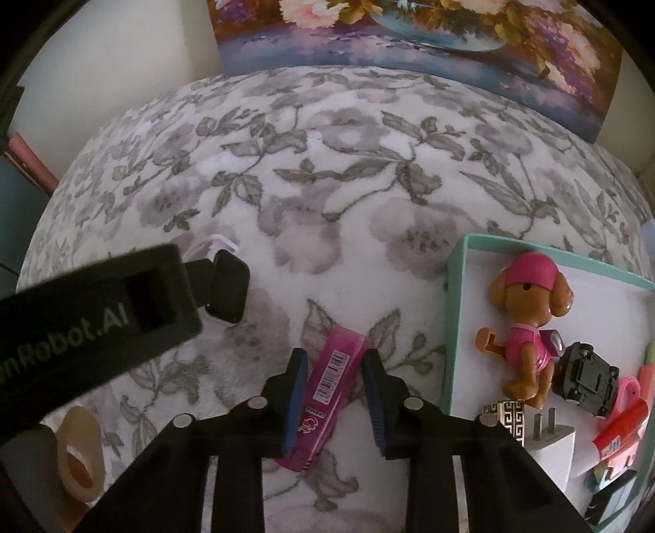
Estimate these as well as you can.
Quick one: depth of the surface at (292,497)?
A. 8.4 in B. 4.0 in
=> B
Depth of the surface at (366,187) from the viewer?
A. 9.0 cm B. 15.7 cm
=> B
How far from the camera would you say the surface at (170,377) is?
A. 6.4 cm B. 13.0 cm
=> B
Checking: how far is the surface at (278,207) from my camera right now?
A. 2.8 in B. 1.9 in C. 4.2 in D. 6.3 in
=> D
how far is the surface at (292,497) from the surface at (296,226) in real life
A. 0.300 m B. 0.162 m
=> B
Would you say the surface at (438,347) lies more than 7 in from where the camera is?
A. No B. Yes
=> A
